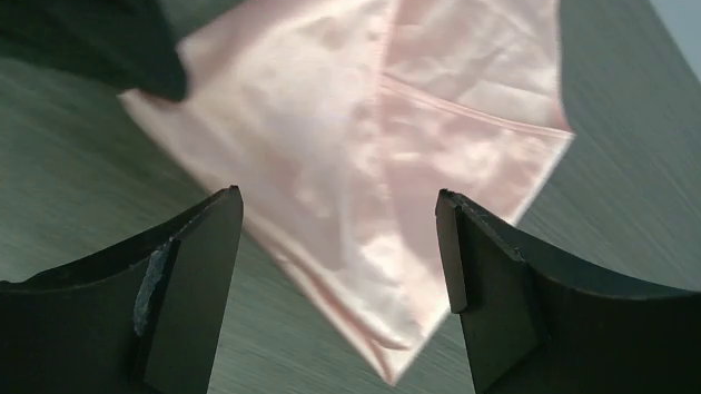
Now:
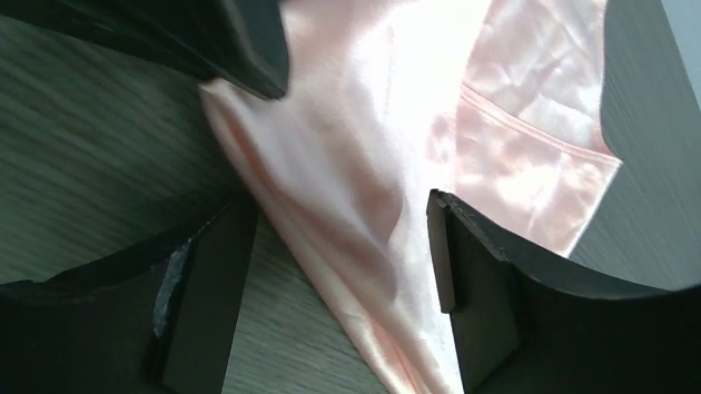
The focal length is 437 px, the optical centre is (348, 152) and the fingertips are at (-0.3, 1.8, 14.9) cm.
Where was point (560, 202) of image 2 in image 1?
[503, 172]
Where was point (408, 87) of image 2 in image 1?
[319, 80]
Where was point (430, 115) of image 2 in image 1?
[344, 101]
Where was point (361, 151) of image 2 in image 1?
[264, 136]
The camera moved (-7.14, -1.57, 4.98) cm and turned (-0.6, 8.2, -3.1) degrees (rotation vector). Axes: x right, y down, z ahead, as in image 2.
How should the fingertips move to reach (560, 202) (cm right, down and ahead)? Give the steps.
Match in image 1: (503, 172)
Lens distortion: small
Without the rotation = (503, 172) rotated by (0.6, -8.2, 3.1) degrees = (434, 173)
Disparity in x = 434 - 560 = -126 px
Pixels from centre = 434 - 348 = 86 px
Depth = (focal length * move right - pixels from centre * move ahead) / disparity = (437 * (-7.14) - 86 * 4.98) / (-126) = (-3120.18 - 428.28) / (-126) = -3548.46 / (-126) = 28.2 cm
Right of the camera = (x - centre x) * depth / focal length = (560 - 348) * 28.2 / 437 = 13.7 cm
Down from the camera = (y - centre y) * depth / focal length = (202 - 152) * 28.2 / 437 = 3.2 cm
From the fingertips = (right, down, depth) - fingertips = (13.7, 3.2, 28.2) - (-0.3, 1.8, 14.9) = (14.0, 1.4, 13.3) cm
Between the fingers? no
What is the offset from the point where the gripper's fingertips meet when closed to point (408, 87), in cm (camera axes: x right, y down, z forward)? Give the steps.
Match in image 1: (319, 80)
Lens distortion: small
Without the rotation = (319, 80) rotated by (0.6, -8.2, 3.1) degrees = (259, 71)
Disparity in x = 259 - 408 = -149 px
Pixels from centre = 259 - 348 = -89 px
Depth = (focal length * move right - pixels from centre * move ahead) / disparity = (437 * (-7.14) - (-89) * 4.98) / (-149) = (-3120.18 - (-443.22)) / (-149) = -2676.96 / (-149) = 18.0 cm
Right of the camera = (x - centre x) * depth / focal length = (408 - 348) * 18.0 / 437 = 2.5 cm
Down from the camera = (y - centre y) * depth / focal length = (87 - 152) * 18.0 / 437 = -2.7 cm
From the fingertips = (right, down, depth) - fingertips = (2.5, -2.7, 18.0) - (-0.3, 1.8, 14.9) = (2.8, -4.5, 3.1) cm
Between the fingers? no
